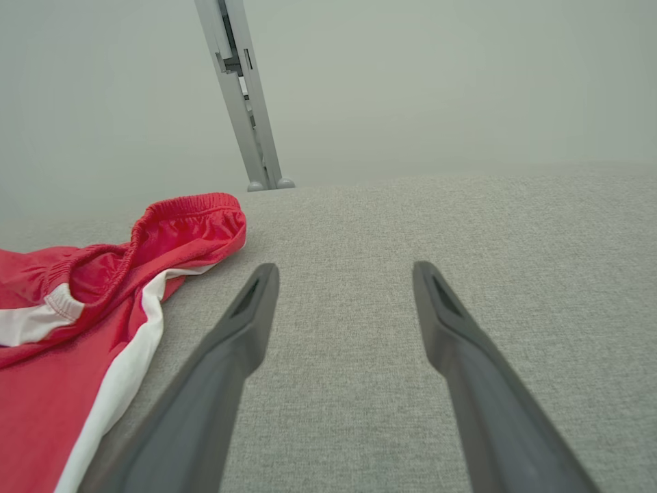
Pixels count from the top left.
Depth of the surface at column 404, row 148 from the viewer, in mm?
705 millimeters.
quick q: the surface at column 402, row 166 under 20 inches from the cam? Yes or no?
No.
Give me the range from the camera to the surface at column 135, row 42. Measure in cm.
61.9 centimeters.
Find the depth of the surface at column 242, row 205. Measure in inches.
15.5 inches.
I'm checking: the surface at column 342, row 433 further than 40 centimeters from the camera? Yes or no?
No.
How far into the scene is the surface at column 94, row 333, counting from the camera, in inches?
9.1 inches.
